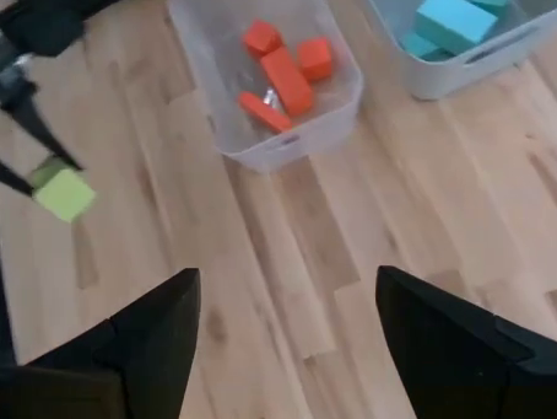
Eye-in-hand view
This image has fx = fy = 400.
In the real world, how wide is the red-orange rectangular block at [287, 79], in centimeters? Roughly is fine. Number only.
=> 3
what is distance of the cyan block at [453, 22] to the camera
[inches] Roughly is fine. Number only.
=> 14
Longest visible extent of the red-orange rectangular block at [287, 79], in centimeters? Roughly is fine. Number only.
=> 7
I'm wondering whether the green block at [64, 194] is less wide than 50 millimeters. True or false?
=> True
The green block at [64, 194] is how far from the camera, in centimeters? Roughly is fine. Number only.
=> 27
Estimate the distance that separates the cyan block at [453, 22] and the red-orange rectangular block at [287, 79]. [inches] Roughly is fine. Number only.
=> 6
